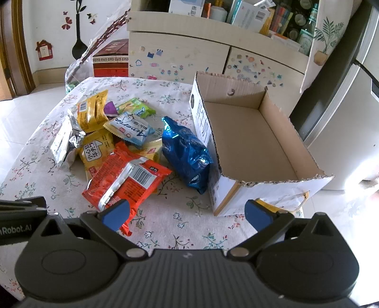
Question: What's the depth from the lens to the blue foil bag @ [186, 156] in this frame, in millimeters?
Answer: Around 216 millimeters.

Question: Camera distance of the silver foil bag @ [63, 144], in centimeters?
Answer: Around 22.2 centimeters.

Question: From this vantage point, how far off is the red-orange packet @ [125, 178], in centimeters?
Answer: Around 20.7 centimeters.

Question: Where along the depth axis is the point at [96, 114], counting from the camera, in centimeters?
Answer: Around 25.6 centimeters.

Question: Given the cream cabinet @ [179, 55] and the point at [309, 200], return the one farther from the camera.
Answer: The point at [309, 200].

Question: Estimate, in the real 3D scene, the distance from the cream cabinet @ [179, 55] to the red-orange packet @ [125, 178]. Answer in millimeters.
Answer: Around 354 millimeters.

